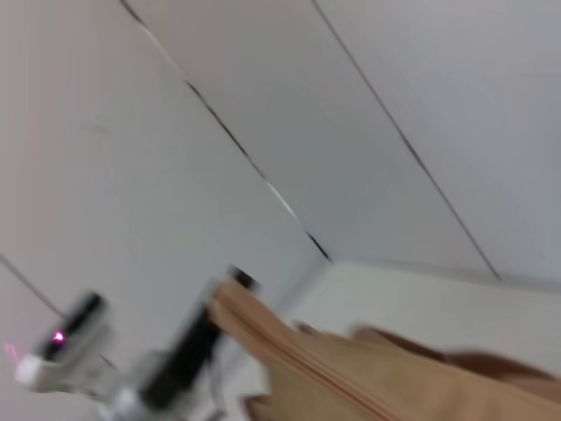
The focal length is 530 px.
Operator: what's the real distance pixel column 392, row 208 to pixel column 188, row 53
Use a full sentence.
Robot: The 3D distance between pixel column 392, row 208 and pixel column 188, row 53 comes to 41.5 centimetres.
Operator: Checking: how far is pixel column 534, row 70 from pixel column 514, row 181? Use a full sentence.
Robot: A string stretched from pixel column 534, row 70 to pixel column 514, row 181 would measure 12.7 centimetres.
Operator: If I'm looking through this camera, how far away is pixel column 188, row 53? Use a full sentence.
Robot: The distance from the camera to pixel column 188, row 53 comes out to 85.6 centimetres.
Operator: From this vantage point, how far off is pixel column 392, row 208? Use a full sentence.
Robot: The z-distance from the camera to pixel column 392, row 208 is 71.0 centimetres.
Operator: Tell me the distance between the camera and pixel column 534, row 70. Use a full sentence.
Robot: Measured from the camera, pixel column 534, row 70 is 39.0 centimetres away.
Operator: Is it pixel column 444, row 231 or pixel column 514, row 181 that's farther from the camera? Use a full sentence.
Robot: Of pixel column 444, row 231 and pixel column 514, row 181, the one with the larger depth is pixel column 444, row 231.
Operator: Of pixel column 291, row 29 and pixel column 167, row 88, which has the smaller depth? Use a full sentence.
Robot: Depth-wise, of pixel column 291, row 29 and pixel column 167, row 88, the nearer is pixel column 291, row 29.
